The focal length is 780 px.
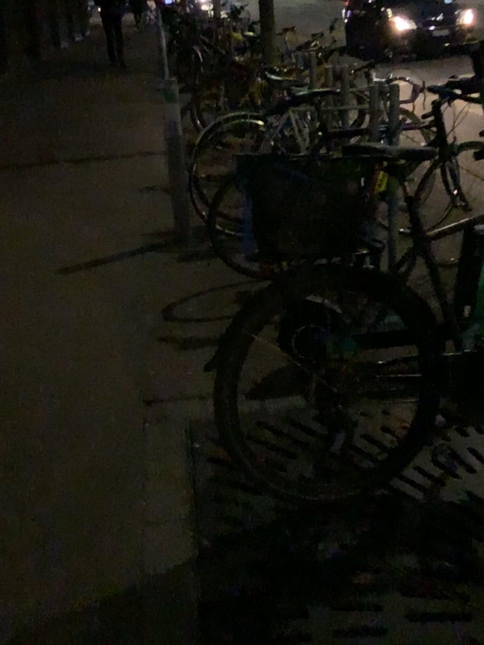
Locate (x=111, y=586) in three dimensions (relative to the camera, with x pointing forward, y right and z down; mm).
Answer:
(2036, -330, 665)

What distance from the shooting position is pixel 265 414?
2.64 metres

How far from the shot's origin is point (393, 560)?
210 centimetres

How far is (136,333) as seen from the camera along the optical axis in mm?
3398

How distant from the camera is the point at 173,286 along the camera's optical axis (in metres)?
3.92

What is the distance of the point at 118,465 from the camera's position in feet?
8.30

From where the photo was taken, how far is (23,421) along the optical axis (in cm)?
278

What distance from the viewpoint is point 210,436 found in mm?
2660

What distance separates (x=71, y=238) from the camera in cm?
462

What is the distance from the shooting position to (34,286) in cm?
398

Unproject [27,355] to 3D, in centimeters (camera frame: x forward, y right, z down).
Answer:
(325, -89, 13)
